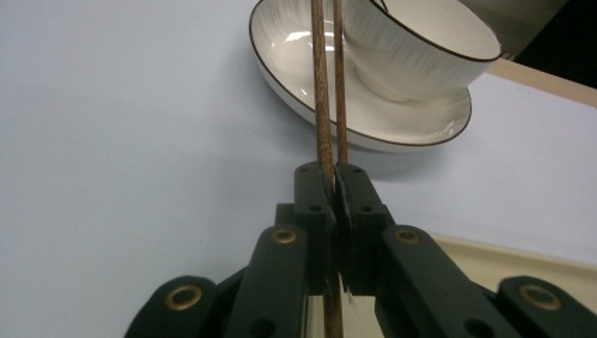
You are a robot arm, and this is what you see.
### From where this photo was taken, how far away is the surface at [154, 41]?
22 cm

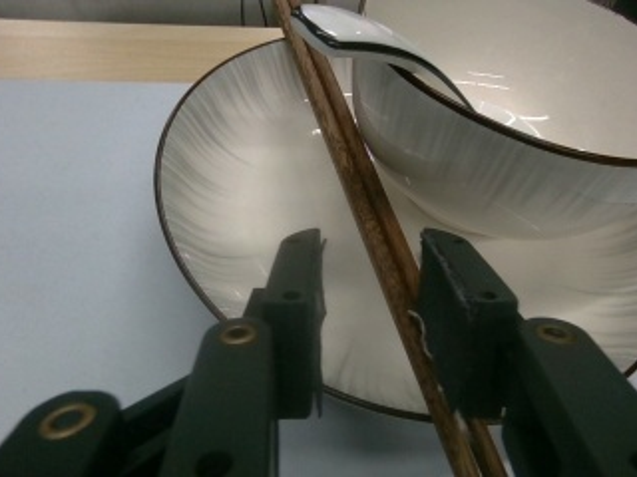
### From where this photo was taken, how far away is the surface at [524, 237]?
14 cm

